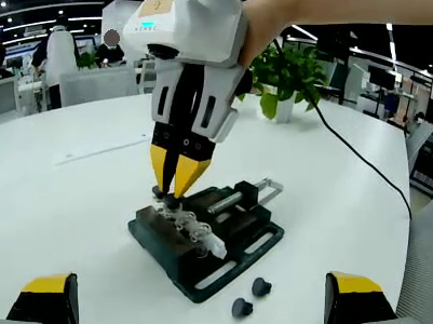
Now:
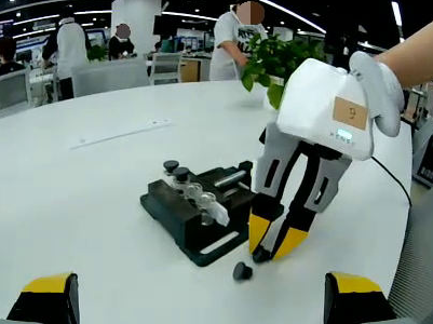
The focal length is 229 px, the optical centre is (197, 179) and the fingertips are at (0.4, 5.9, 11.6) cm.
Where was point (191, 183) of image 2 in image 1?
[184, 211]
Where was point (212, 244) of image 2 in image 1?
[208, 277]
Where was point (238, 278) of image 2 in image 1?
[237, 314]
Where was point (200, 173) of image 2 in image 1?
[191, 194]
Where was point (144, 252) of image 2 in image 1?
[134, 285]
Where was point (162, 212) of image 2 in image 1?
[152, 242]
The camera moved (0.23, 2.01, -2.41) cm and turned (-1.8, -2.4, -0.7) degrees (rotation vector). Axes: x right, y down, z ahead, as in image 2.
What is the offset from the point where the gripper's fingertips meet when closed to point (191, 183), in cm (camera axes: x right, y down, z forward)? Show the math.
Same point in image 1: (184, 211)
Lens distortion: small
With the camera's turn undone = (184, 211) rotated by (1.8, 2.4, 0.7) degrees = (193, 204)
Shift in y = 204 − 183 = 21 px
Pixels from centre = 204 − 179 = 25 px
Depth = (focal length × move down − pixels from centre × move ahead) / shift = (229 × 2.01 − 25 × (-2.41)) / 21 = (460.29 − (-60.25)) / 21 = 520.54 / 21 = 24.8 cm
Right of the camera = (x − centre x) × depth / focal length = (191 − 197) × 24.8 / 229 = -0.6 cm
Down from the camera = (y − centre y) × depth / focal length = (183 − 179) × 24.8 / 229 = 0.4 cm
Offset = (right, down, depth) − fingertips = (-0.6, 0.4, 24.8) − (0.4, 5.9, 11.6) = (-1.0, -5.5, 13.2) cm
Between the fingers? no
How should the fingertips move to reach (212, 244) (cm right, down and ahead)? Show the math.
Same point in image 1: (208, 277)
Lens distortion: too large to triangulate
Depth by eye ≈ 24.2 cm
Right of the camera ≈ 1.6 cm
Down from the camera ≈ 7.1 cm
Offset = (right, down, depth) − fingertips = (1.6, 7.1, 24.2) − (0.4, 5.9, 11.6) = (1.2, 1.2, 12.6) cm
Between the fingers? no
